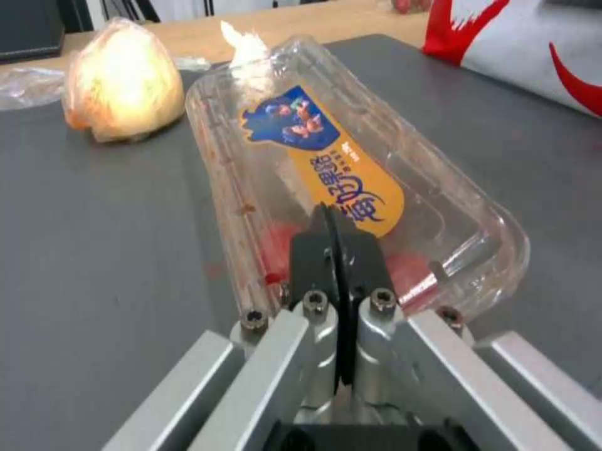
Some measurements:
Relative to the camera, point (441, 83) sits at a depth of 12.9 inches.
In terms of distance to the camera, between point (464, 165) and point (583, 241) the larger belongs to point (464, 165).
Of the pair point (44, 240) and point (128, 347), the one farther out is point (44, 240).
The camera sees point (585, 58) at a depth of 9.9 inches.
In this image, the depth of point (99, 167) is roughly 8.4 inches.
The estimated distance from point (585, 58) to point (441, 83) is 4.5 inches.
